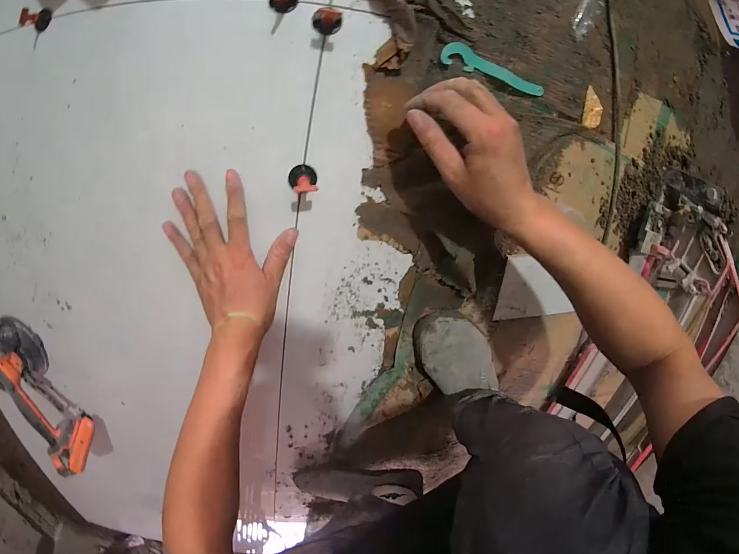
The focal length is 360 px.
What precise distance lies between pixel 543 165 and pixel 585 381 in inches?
20.09

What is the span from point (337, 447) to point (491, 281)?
17.37 inches

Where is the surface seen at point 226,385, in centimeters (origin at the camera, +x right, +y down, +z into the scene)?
(-14.9, 11.6, 34.2)

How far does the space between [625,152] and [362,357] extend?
0.550 metres

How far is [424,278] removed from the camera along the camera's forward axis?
1.575 ft

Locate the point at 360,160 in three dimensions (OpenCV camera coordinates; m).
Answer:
(-0.009, -0.136, 0.399)

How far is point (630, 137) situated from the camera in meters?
0.438

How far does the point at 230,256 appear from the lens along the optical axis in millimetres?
385

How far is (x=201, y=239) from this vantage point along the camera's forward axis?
0.381m

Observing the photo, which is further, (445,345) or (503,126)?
(445,345)

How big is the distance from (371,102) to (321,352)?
14.23 inches

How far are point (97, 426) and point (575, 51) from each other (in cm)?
112.7

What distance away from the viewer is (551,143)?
417 millimetres

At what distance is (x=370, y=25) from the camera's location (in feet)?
1.067

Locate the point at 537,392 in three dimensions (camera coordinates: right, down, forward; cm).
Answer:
(37.3, 25.3, 69.3)

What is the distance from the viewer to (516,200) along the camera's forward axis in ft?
0.987

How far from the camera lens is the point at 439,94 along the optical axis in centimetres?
28.6

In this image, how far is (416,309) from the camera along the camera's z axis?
1.668 feet

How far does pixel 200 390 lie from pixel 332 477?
1.619ft
